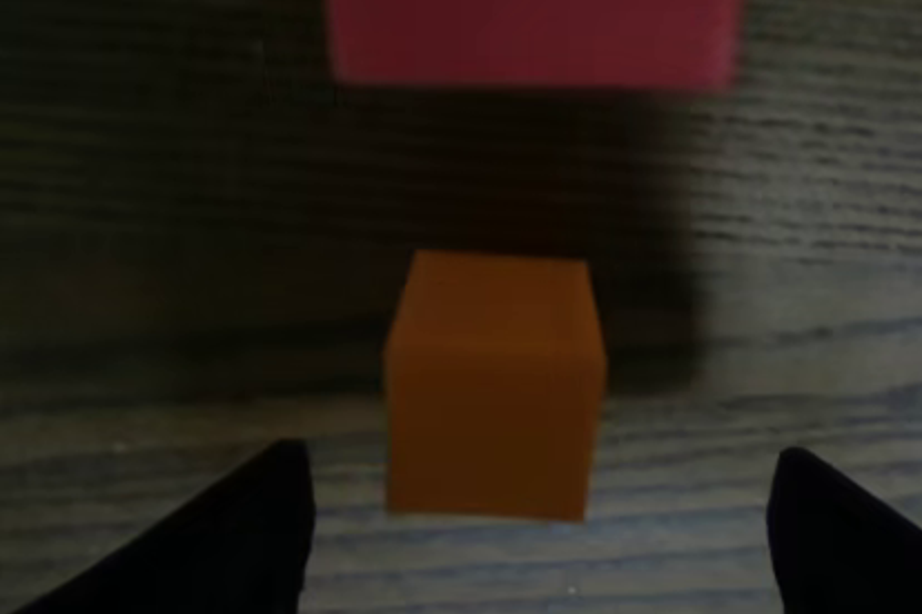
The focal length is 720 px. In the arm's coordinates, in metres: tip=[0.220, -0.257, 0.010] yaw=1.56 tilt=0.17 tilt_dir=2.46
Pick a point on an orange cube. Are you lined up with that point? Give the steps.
Orange cube: at (495, 357)
Spot straight below the gripper: (533, 491)
Offset right in the image ~ -0.004 m
Offset up in the image ~ 0.024 m
Image right, in the arm's axes = (cos(yaw), sin(yaw)) = (cos(1.56), sin(1.56)) = (0.011, 1.000)
Image up, in the arm's axes = (-sin(yaw), cos(yaw)) = (-1.000, 0.011)
Move = offset right * image right + offset up * image up = -0.004 * (0.011, 1.000) + 0.024 * (-1.000, 0.011) = (-0.024, -0.004) m
Target = tip + move = (0.220, -0.257) + (-0.024, -0.004) = (0.196, -0.261) m
Distance to move = sqrt((-0.024)**2 + (-0.004)**2) = 0.024 m
Lined up (within 0.02 m)? 0.024 >= 0.02, so no
